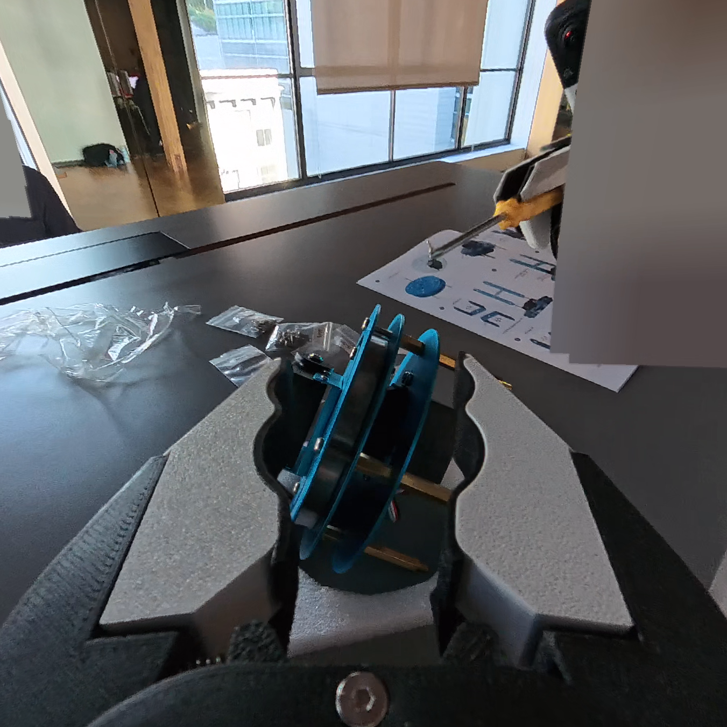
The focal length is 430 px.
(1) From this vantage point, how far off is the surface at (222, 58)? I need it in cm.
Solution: 349.4 centimetres.
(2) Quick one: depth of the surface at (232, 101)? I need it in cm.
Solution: 367.0 centimetres.
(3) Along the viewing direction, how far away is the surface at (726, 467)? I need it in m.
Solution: 0.265 metres.
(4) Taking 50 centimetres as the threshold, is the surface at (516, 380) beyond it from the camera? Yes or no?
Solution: No.
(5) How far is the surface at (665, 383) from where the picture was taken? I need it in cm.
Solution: 33.8 centimetres.
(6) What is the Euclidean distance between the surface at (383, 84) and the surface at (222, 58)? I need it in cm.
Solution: 153.4 centimetres.
